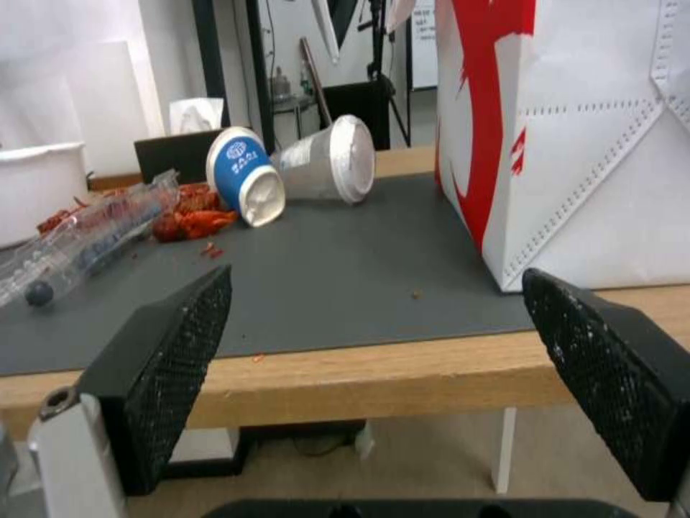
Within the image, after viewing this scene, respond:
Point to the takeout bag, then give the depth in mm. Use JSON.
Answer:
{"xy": [574, 137], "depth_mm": 208}

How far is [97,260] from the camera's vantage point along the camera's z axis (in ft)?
1.26

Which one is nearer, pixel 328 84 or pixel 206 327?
pixel 206 327

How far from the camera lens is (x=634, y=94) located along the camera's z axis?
20.2cm

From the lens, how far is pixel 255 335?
236mm

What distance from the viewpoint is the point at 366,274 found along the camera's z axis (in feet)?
0.97

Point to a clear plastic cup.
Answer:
[327, 161]

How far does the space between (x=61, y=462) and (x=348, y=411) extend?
0.14m

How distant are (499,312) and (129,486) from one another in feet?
0.68

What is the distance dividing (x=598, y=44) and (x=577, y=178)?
0.187 ft

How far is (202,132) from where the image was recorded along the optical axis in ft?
2.38

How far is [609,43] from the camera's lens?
196 mm

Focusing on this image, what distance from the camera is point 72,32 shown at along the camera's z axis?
77.8 centimetres

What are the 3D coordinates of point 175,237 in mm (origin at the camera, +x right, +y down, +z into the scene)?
(-213, -21, 433)

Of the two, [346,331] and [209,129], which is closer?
[346,331]

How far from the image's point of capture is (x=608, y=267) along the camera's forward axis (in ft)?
0.73

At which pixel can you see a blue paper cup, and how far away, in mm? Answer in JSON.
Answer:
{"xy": [244, 177], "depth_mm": 445}

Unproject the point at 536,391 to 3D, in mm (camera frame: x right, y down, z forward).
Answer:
(94, 49, 170)

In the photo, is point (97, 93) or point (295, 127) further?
point (295, 127)

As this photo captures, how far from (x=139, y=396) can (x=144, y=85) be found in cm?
88.4
